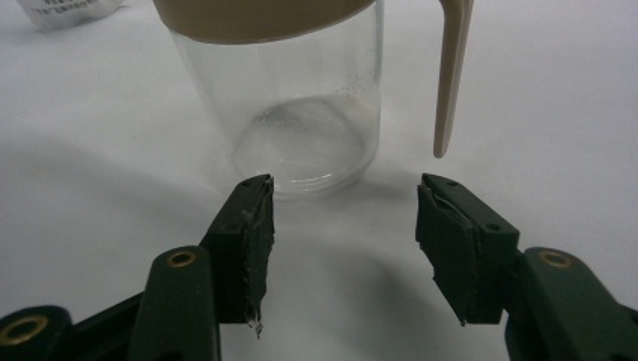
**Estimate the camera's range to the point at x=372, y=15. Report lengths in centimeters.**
10.4 cm

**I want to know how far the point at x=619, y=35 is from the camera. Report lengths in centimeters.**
20.4 cm

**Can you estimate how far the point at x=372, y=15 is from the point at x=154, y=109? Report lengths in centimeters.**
16.3 cm

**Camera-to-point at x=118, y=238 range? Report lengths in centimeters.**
14.8 cm

